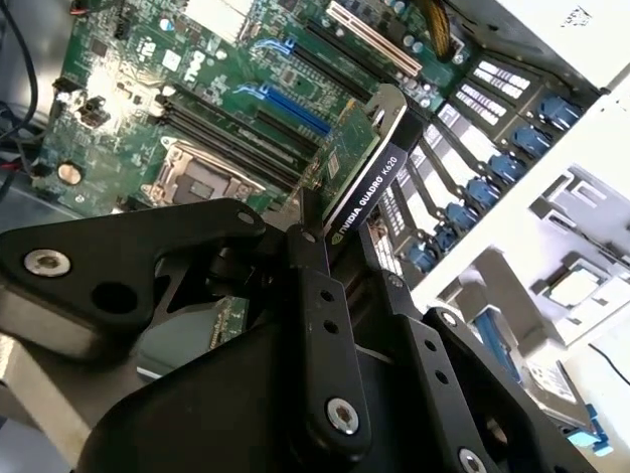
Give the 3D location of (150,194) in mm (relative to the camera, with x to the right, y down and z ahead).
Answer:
(-160, -41, 386)

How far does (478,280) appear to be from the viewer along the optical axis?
0.463 metres

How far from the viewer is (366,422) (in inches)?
2.54

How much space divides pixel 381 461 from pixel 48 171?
41.7 cm

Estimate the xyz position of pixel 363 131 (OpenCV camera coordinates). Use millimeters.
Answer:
(17, -36, 137)

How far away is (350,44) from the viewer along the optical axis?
1.033 ft

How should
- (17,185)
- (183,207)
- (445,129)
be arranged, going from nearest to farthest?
(183,207)
(445,129)
(17,185)

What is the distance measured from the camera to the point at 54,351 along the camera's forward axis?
6.2 centimetres

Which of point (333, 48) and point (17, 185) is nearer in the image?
point (333, 48)

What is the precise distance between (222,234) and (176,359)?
285 millimetres

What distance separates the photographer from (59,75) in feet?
1.105

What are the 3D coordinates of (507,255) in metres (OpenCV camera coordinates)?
(0.216, 0.021, 0.445)

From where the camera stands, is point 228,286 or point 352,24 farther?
point 352,24

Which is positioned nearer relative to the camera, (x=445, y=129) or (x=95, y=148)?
(x=445, y=129)

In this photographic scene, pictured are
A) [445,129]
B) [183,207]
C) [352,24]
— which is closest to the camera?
[183,207]

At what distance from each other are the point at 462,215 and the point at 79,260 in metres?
0.237

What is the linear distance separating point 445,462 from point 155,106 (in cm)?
33.7

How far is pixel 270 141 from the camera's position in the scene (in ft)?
1.175

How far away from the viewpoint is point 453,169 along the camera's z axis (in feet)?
0.920

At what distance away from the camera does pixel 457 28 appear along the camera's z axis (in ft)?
0.992

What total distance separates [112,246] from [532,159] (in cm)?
23.9

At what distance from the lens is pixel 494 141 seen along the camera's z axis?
9.84 inches
